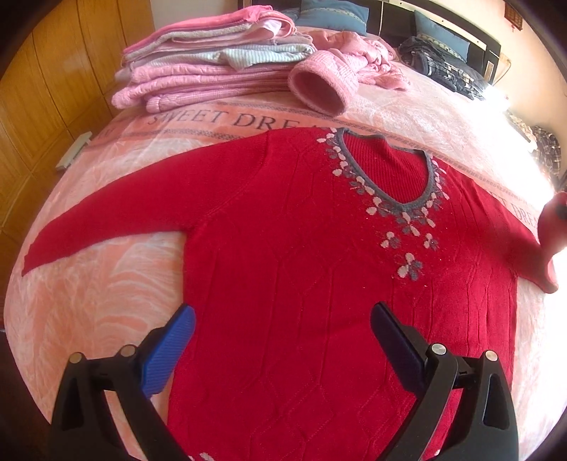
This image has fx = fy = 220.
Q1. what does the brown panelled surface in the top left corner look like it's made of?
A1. wood

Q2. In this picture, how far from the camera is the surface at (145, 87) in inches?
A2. ~11.6 inches.

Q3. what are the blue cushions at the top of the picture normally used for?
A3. they're for resting your head or leaning back on.

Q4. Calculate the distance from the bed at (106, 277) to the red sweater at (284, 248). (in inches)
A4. ~8.2 inches.

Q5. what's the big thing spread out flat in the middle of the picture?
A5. a red sweater

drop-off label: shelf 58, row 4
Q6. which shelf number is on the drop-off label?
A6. shelf 58

